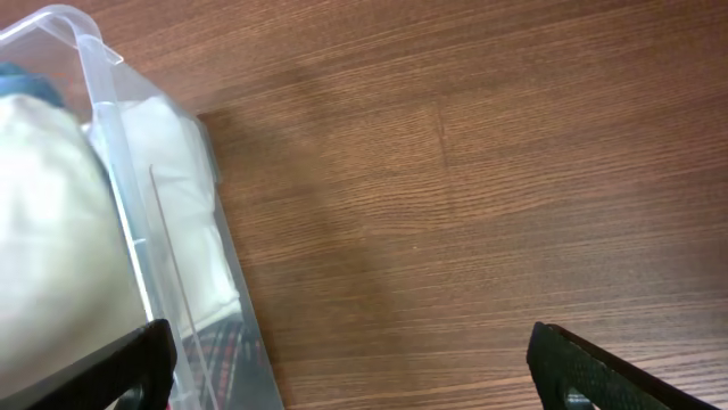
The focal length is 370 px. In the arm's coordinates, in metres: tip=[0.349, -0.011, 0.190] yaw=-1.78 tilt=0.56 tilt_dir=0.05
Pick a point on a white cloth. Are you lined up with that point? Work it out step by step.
White cloth: at (72, 309)
Where the gripper would land: (401, 277)
Offset right in the picture ≈ -0.161 m
Offset up in the picture ≈ -0.010 m
Picture right, in the arm's axes = (cos(yaw), sin(yaw)) = (cos(-1.78), sin(-1.78)) = (-0.208, -0.978)
Picture up, in the arm's axes = (-sin(yaw), cos(yaw)) = (0.978, -0.208)
Move = offset right * picture right + offset up * picture up = -0.161 * (-0.208, -0.978) + (-0.010) * (0.978, -0.208) = (0.024, 0.160) m
Target = tip + move = (0.349, -0.011) + (0.024, 0.160) = (0.373, 0.149) m
Distance to move = sqrt(0.024^2 + 0.160^2) = 0.162 m
Lined up (within 0.02 m)? 0.162 >= 0.02, so no
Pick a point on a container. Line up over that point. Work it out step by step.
Container: at (51, 43)
Where the gripper would land: (401, 277)
Offset right in the picture ≈ -0.207 m
Offset up in the picture ≈ 0.145 m
Picture right, in the arm's axes = (cos(yaw), sin(yaw)) = (cos(-1.78), sin(-1.78)) = (-0.208, -0.978)
Picture up, in the arm's axes = (-sin(yaw), cos(yaw)) = (0.978, -0.208)
Move = offset right * picture right + offset up * picture up = -0.207 * (-0.208, -0.978) + 0.145 * (0.978, -0.208) = (0.185, 0.172) m
Target = tip + move = (0.349, -0.011) + (0.185, 0.172) = (0.534, 0.161) m
Distance to move = sqrt(0.185^2 + 0.172^2) = 0.253 m
Lined up before moving (within 0.02 m)? 0.253 >= 0.02, so no
